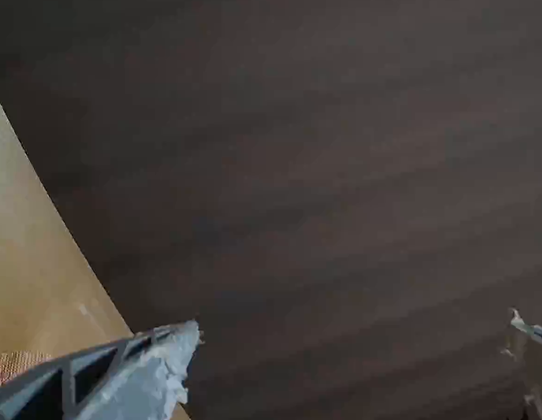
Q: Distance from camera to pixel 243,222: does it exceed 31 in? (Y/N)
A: Y
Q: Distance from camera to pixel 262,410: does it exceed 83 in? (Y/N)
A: N
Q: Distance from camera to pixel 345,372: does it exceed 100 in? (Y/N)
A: N
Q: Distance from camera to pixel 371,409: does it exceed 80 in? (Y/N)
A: N
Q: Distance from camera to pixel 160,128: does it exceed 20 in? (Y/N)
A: Y
